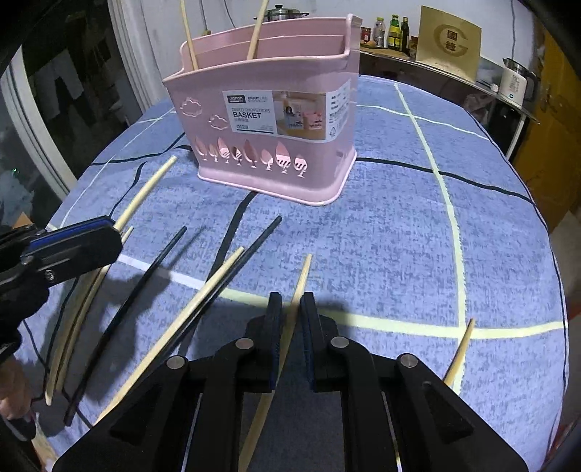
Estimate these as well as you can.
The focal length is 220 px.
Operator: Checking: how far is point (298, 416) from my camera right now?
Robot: about 9.1 centimeters
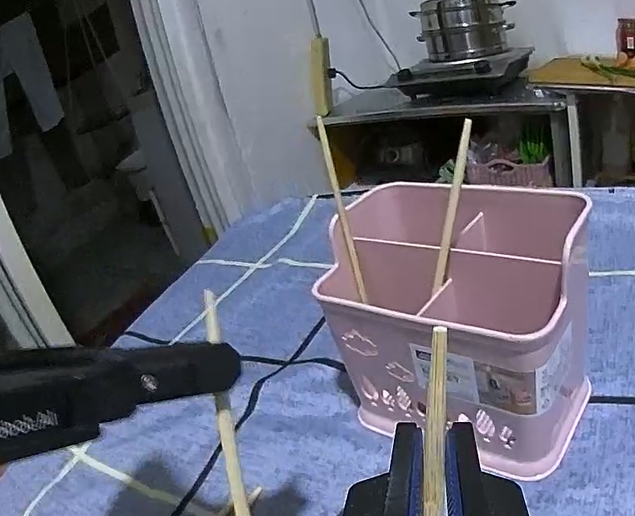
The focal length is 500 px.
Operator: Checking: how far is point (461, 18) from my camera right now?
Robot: about 118.5 centimeters
